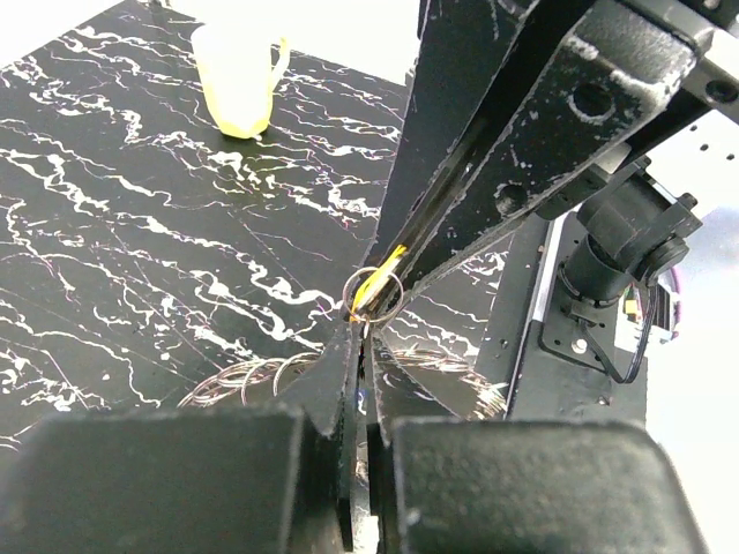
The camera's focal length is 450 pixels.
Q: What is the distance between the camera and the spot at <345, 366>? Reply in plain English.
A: From the lens, the spot at <345, 366> is about 10.0cm away.
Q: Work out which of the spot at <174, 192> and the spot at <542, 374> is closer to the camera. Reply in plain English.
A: Between the spot at <542, 374> and the spot at <174, 192>, the nearer to the camera turns out to be the spot at <542, 374>.
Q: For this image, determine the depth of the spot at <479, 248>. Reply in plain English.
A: Measured from the camera, the spot at <479, 248> is 13.5cm away.
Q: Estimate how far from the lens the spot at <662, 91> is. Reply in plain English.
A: From the lens, the spot at <662, 91> is about 7.7cm away.
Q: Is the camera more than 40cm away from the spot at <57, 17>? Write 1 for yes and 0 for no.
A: 1
